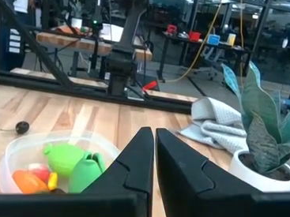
**Pick the farther one: the tupperware seen at x=54, y=163 or point x=280, y=62.**
Point x=280, y=62

**depth of point x=200, y=99
(in centimeters)**
Approx. 72.5 cm

**Taking depth into account, what's the distance between the tupperware seen at x=54, y=163 and point x=157, y=124? (in centimeters)**
Approx. 34.7 cm

